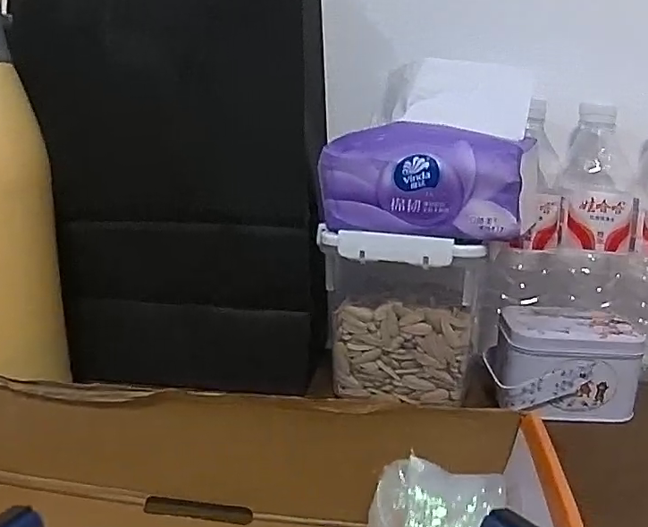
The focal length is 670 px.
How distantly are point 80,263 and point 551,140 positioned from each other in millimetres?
402

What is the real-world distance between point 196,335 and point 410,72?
0.263 metres

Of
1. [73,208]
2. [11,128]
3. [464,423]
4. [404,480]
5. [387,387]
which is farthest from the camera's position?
[73,208]

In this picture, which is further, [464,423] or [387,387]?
[387,387]

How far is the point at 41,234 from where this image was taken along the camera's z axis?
414 mm

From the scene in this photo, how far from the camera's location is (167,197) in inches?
19.05

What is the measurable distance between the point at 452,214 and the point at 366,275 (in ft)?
0.240

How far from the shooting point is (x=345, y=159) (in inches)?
17.53

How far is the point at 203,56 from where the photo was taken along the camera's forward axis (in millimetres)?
457

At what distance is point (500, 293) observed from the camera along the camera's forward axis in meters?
0.508

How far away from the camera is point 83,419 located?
0.327 meters

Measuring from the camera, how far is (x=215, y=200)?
477 mm

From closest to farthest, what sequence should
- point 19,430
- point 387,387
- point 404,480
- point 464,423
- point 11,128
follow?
point 404,480 → point 464,423 → point 19,430 → point 11,128 → point 387,387

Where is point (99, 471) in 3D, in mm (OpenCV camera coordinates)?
(-121, 112, 333)

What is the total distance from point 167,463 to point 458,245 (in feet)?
0.749

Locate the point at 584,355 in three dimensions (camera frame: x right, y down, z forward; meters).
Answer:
(0.185, 0.060, 0.442)

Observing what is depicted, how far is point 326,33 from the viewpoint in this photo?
55.0cm

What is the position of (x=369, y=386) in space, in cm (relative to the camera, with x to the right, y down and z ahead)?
(3.3, 8.8, 47.0)

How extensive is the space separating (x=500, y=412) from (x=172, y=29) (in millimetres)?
346

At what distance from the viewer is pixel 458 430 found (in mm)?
301

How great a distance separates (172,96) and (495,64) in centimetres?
26.7

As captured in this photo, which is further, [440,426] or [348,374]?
[348,374]

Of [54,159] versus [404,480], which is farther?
[54,159]
